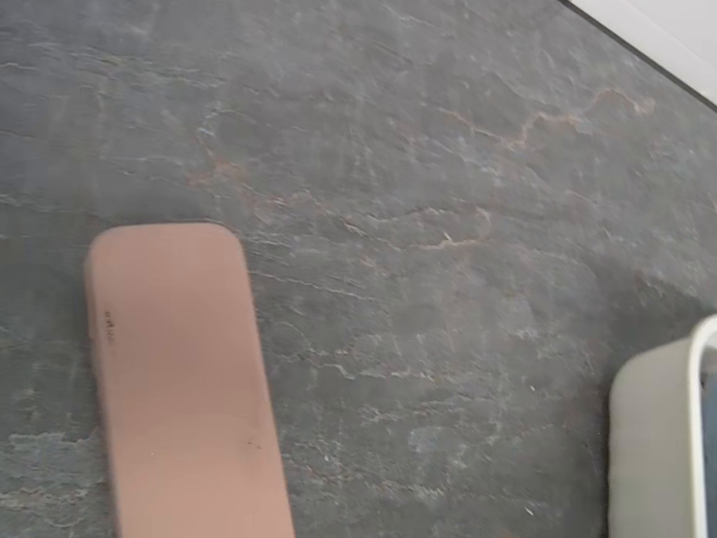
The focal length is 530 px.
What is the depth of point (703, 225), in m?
0.472
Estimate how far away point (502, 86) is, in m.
0.407
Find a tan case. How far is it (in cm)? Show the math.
Location: (191, 433)
Endpoints: (106, 444), (273, 420)
Size in the image = √((273 − 106)² + (444 − 420)²) = 169 px
Physical size ≈ 6.8 cm
Depth = focal length × physical size / size in the image = 530 × 6.8 / 169 = 21.3 cm
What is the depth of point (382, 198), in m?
0.332
